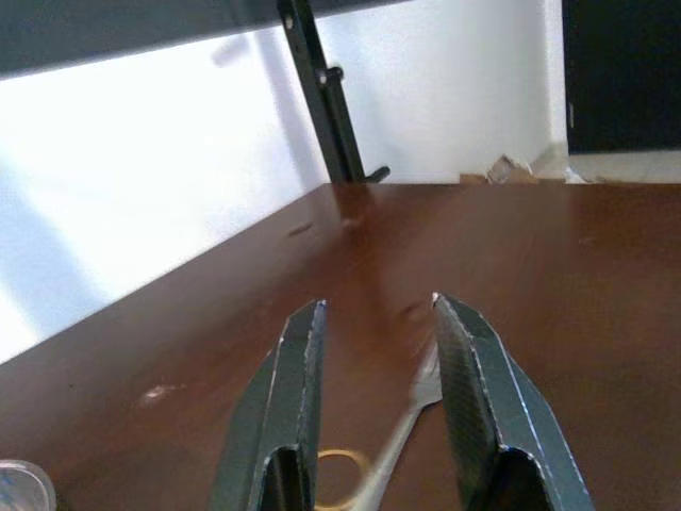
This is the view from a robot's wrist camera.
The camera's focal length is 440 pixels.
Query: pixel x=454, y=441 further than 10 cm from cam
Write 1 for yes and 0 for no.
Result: 0
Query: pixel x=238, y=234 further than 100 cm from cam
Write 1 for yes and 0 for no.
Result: 0
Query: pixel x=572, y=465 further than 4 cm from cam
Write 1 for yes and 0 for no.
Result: 1
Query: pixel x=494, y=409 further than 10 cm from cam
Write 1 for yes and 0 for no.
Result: 0
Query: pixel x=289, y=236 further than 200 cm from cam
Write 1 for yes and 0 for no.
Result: 0
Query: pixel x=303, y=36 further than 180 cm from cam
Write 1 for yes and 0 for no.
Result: 0
